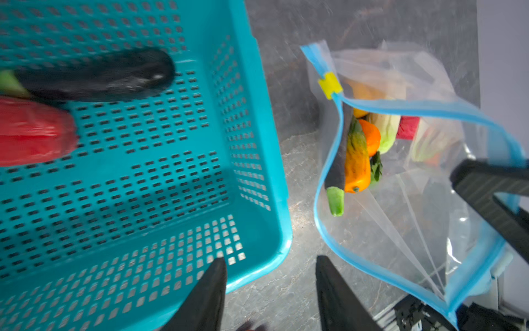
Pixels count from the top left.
**Are the gripper's fingertips right or left of the basket @ [166, 194] from this viewpoint?**
right

**Does the dark eggplant @ [129, 75] have to move left or right to be centred horizontally in the picture?**
right

**Tell me if the dark eggplant @ [129, 75] is up or down from the basket @ [166, 194] in this photo.**
up

**Will the fingertips go beyond the dark eggplant @ [129, 75] if the gripper is pushed forward 32 cm? Yes or no?**
yes

